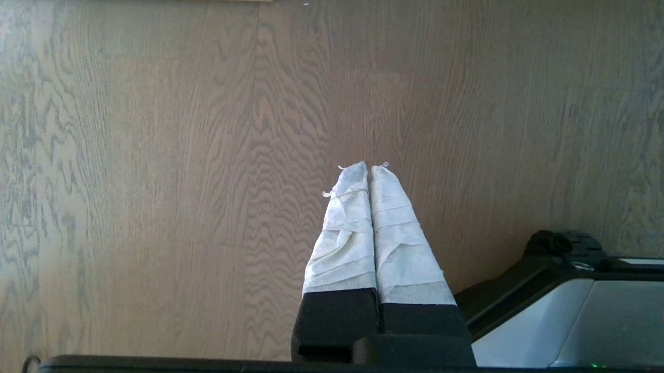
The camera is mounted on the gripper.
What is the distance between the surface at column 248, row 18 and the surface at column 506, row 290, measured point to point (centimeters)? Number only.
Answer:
55.5
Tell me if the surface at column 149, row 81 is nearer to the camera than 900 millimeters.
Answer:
Yep.
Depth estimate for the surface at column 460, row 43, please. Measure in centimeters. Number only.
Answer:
55.6
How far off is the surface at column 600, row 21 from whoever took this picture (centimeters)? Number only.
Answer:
54.6
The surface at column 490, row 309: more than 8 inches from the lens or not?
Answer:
Yep.
